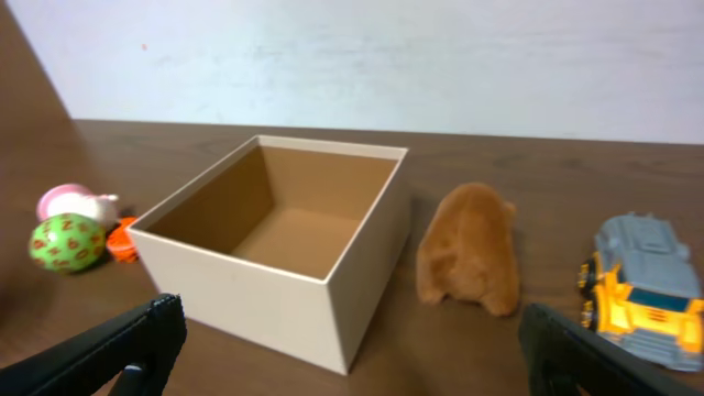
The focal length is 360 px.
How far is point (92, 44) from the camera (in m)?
0.768
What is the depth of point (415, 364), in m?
0.276
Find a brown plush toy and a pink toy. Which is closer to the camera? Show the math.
Brown plush toy: pixel (465, 264), depth ≈ 28.2 cm
Pink toy: pixel (69, 198), depth ≈ 46.5 cm
Depths: 28.2 < 46.5
Closer to the camera: brown plush toy
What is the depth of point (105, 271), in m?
0.410
